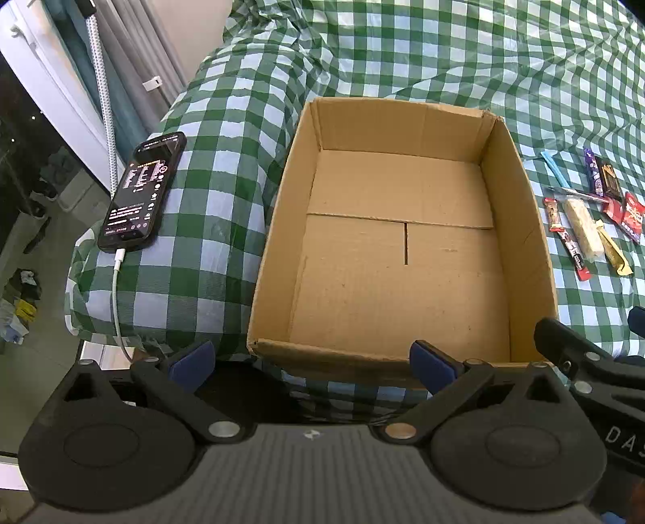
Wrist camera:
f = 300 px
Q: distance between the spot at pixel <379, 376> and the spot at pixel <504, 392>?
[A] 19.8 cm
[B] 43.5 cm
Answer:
A
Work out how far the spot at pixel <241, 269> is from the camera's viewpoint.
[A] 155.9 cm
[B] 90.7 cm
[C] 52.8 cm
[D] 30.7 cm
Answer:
D
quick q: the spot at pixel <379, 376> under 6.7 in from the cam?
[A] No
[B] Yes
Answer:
A
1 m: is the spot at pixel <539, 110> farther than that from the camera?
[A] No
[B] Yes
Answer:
A
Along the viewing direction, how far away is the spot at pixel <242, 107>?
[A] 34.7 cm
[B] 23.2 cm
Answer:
A
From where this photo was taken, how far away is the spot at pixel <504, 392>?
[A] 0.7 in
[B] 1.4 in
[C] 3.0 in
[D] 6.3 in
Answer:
C
